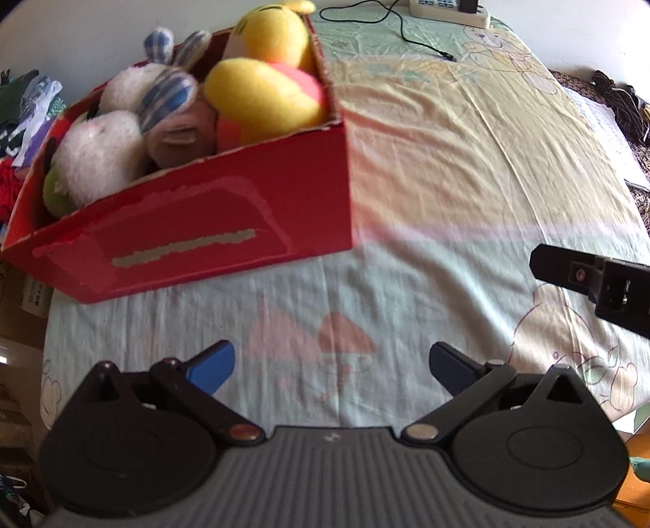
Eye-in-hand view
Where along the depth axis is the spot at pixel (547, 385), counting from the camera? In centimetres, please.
6.9 cm
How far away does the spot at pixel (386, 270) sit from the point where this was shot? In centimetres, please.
23.6 cm
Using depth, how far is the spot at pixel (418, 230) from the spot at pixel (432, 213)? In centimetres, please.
2.3 cm
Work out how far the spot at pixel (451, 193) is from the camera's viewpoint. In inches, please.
10.2 in
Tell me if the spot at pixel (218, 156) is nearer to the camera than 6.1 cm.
no
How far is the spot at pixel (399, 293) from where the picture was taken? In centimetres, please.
22.9 cm
